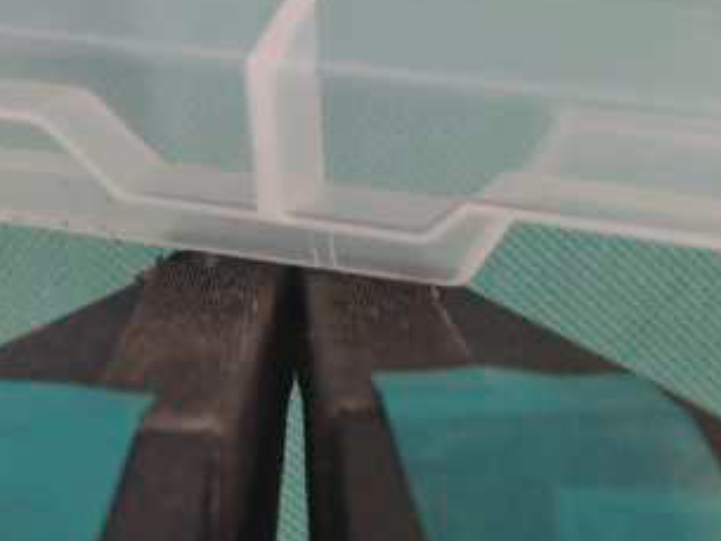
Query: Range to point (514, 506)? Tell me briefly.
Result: The depth is 7.7 cm.
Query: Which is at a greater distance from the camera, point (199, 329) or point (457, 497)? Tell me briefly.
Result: point (199, 329)
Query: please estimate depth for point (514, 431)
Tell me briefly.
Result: Point (514, 431) sits about 8.4 cm away.
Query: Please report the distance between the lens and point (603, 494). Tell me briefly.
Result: Point (603, 494) sits about 7.8 cm away.
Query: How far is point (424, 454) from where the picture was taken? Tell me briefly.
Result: About 8.2 cm.
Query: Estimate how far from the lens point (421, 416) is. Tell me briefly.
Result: Estimated at 8.6 cm.
